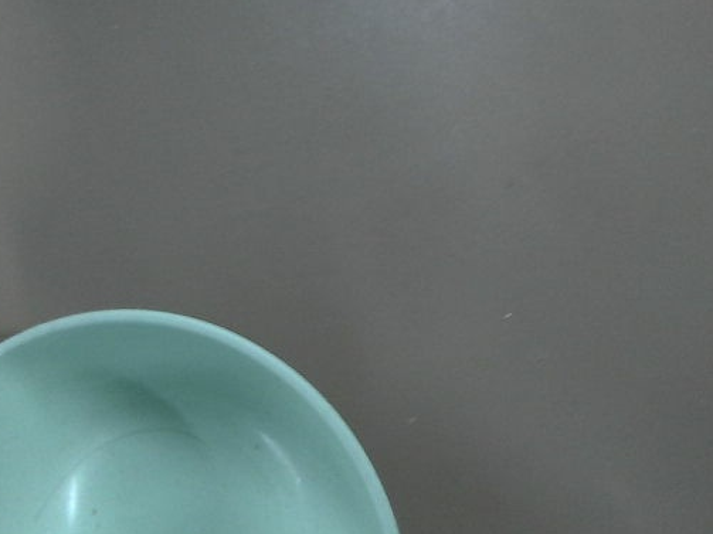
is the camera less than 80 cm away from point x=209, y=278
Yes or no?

yes

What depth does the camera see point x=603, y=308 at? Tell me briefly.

Looks like 34.4 cm.

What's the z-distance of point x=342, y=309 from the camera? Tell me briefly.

Roughly 35.5 cm from the viewpoint.

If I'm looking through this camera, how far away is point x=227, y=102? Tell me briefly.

About 36.3 cm.

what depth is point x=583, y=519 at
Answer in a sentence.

Point x=583, y=519 sits about 34.1 cm away.

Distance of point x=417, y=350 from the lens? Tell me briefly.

Maybe 35.1 cm.

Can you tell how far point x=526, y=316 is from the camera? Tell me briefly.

34.7 cm or so.

